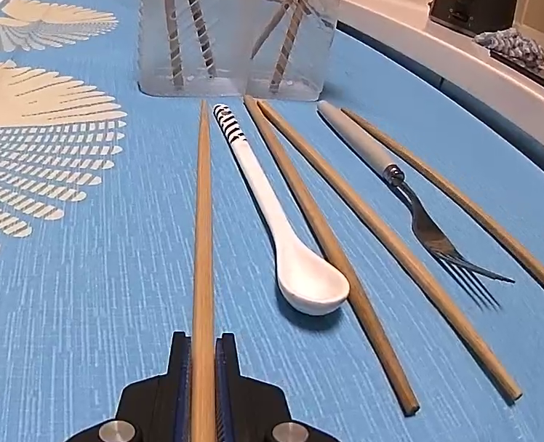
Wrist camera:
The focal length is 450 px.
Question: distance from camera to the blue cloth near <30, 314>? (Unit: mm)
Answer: 126 mm.

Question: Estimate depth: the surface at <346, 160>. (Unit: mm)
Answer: 260 mm.

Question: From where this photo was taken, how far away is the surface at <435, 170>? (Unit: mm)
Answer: 278 mm.

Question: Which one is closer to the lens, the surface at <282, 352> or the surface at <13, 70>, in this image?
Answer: The surface at <282, 352>.

